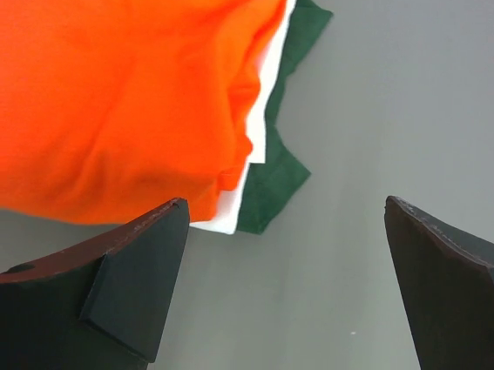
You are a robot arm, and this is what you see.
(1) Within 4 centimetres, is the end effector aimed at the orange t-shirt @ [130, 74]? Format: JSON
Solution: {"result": false}
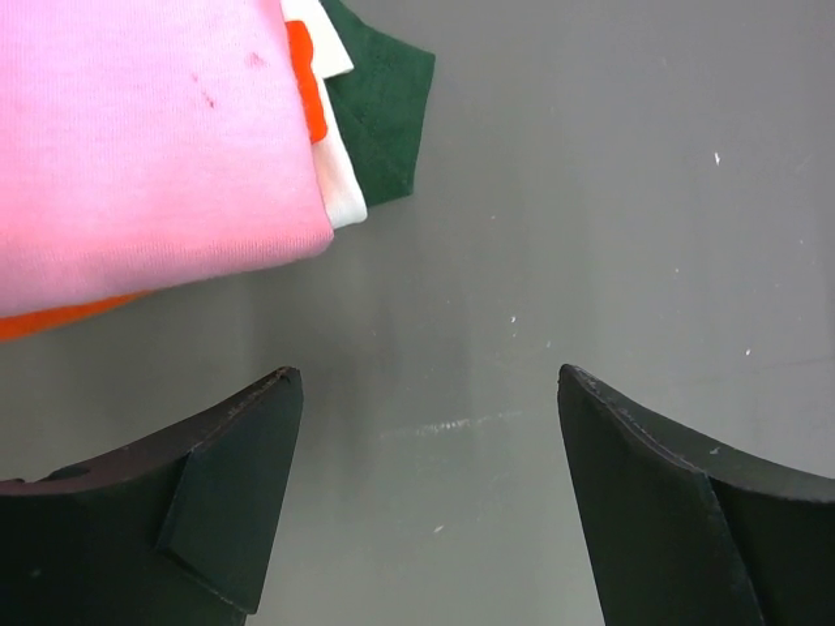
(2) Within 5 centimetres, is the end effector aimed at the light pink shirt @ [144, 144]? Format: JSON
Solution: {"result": false}
